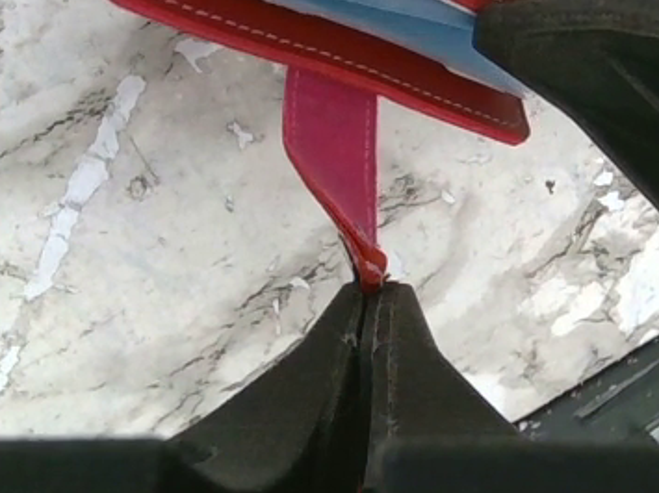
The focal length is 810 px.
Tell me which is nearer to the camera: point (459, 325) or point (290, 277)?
point (290, 277)

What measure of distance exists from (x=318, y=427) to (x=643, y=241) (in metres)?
0.255

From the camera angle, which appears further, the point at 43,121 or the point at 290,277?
the point at 290,277

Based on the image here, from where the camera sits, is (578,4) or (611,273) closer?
(578,4)

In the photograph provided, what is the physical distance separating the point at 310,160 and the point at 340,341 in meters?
0.059

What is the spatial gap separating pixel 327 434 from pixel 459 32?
116 mm

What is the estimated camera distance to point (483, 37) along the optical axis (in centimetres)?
16.5

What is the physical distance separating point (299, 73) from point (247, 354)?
0.108 metres

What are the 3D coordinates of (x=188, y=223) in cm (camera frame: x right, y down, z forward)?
(-3.8, -0.7, 22.4)

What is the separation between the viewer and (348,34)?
0.168 metres

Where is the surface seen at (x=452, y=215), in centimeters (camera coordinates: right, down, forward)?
(4.0, -1.0, 26.1)

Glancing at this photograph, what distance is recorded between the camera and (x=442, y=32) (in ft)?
0.560

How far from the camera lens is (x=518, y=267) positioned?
28.2 centimetres

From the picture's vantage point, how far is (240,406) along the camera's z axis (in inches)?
3.56

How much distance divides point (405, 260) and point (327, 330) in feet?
0.481

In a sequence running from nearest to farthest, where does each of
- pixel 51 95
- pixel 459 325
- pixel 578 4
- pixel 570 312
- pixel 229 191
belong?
1. pixel 578 4
2. pixel 51 95
3. pixel 229 191
4. pixel 459 325
5. pixel 570 312

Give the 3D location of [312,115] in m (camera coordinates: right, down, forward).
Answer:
(-0.003, -0.027, 0.166)

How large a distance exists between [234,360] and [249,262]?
0.032 meters

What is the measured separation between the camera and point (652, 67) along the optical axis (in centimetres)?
13.8

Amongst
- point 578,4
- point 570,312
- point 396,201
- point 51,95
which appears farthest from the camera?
point 570,312

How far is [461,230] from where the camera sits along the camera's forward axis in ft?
0.868

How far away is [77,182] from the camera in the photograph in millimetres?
208

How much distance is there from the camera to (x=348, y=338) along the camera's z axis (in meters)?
0.112
